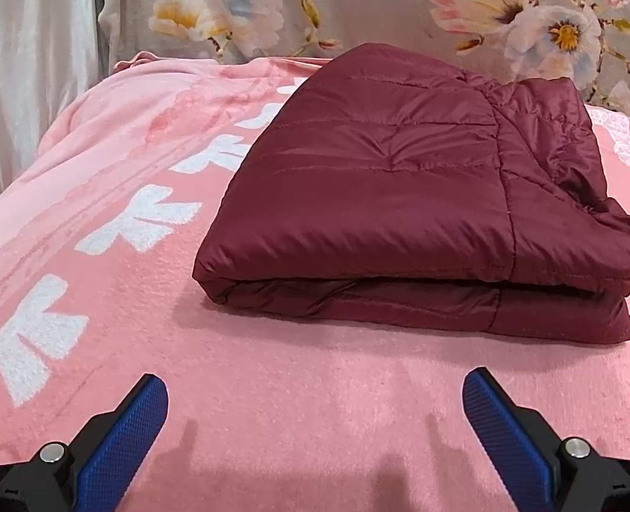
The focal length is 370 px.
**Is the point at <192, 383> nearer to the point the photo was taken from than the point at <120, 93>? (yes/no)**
yes

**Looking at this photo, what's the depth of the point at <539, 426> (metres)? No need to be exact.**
0.07 m

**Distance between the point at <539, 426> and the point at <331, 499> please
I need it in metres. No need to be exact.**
0.08 m

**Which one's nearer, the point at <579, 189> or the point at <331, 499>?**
the point at <331, 499>

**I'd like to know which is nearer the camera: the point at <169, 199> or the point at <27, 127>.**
the point at <169, 199>

